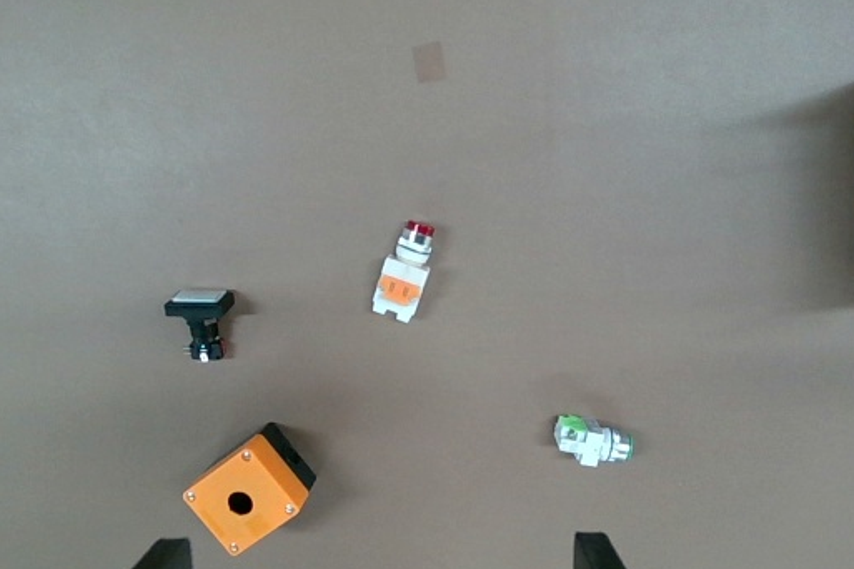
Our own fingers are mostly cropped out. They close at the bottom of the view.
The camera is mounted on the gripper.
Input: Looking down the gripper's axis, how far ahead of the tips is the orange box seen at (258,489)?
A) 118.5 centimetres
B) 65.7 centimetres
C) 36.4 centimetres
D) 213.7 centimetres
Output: C
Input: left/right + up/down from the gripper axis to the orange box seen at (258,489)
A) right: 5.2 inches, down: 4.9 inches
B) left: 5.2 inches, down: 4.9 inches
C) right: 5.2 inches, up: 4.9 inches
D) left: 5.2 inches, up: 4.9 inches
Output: B
